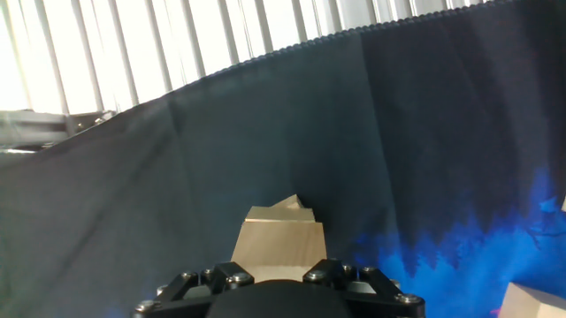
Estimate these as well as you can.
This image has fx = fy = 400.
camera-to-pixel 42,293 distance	455 millimetres.
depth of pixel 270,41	439 millimetres.
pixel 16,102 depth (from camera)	443 millimetres.
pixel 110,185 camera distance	448 millimetres.
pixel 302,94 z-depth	440 millimetres.
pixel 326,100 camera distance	440 millimetres.
